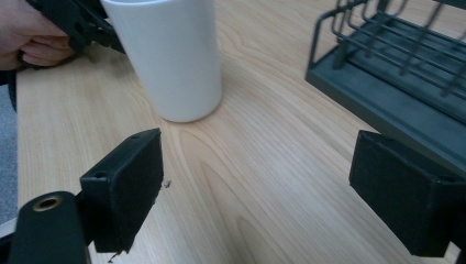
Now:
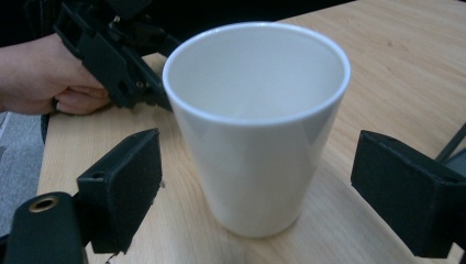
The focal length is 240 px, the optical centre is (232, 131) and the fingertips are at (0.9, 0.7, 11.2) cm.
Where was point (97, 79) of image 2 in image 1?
[56, 25]
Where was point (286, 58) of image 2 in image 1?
out of view
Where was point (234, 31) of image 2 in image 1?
out of view
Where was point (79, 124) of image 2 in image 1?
[45, 75]
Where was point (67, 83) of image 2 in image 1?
[30, 33]
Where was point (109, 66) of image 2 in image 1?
[64, 13]
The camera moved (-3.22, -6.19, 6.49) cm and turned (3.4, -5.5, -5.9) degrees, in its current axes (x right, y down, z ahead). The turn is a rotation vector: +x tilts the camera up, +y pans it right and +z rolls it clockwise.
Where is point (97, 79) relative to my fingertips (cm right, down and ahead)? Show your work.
Same point in image 1: (56, 25)
Lens distortion: small
Without the rotation = (56, 25) rotated by (-3.4, 5.5, 5.9) degrees = (103, 32)
Parallax in y = 32 − 79 = -47 px
Pixels from centre = 32 − 131 = -99 px
Depth = (focal length × move down − pixels from centre × move ahead) ÷ parallax = (240 × (-6.19) − (-99) × 6.49) ÷ (-47) = (-1485.6 − (-642.51)) ÷ (-47) = -843.09 ÷ (-47) = 17.9 cm
Right of the camera = (x − centre x) × depth ÷ focal length = (97 − 232) × 17.9 ÷ 240 = -10.1 cm
Down from the camera = (y − centre y) × depth ÷ focal length = (79 − 131) × 17.9 ÷ 240 = -3.9 cm
From the fingertips = (right, down, depth) − fingertips = (-10.1, -3.9, 17.9) − (0.9, 0.7, 11.2) = (-11.0, -4.6, 6.7) cm
Between the fingers? no
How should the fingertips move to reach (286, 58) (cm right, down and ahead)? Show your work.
Same point in image 1: out of view, so can't triangulate
Depth by eye ≈ 12.2 cm
Right of the camera = (x − centre x) × depth ÷ focal length = (286 − 232) × 12.2 ÷ 240 = 2.7 cm
Down from the camera = (y − centre y) × depth ÷ focal length = (58 − 131) × 12.2 ÷ 240 = -3.7 cm
From the fingertips = (right, down, depth) − fingertips = (2.7, -3.7, 12.2) − (0.9, 0.7, 11.2) = (1.8, -4.4, 1.0) cm
Between the fingers? no
